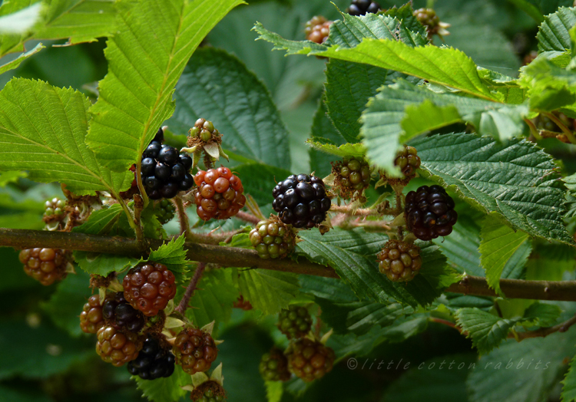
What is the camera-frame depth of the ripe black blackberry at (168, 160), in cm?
74.2
